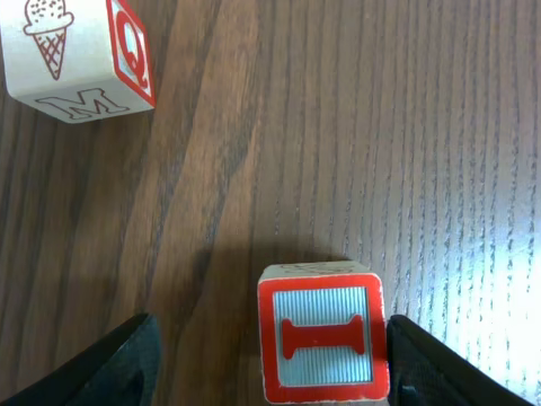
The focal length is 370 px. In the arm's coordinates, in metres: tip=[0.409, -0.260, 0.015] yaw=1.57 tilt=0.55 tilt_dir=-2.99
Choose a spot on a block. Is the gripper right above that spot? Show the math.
Block: at (324, 350)
Spot straight below the gripper: (264, 332)
Offset right in the image ≈ 0.015 m
Offset up in the image ≈ -0.001 m
Image right, in the arm's axes = (cos(yaw), sin(yaw)) = (cos(1.57), sin(1.57)) = (0.001, 1.000)
Image up, in the arm's axes = (-sin(yaw), cos(yaw)) = (-1.000, 0.001)
Move = offset right * image right + offset up * image up = 0.015 * (0.001, 1.000) + (-0.001) * (-1.000, 0.001) = (0.001, 0.015) m
Target = tip + move = (0.409, -0.260) + (0.001, 0.015) = (0.410, -0.245) m
Length of the move = sqrt(0.001^2 + 0.015^2) = 0.015 m
Lined up (within 0.02 m)? 0.015 < 0.02, so yes
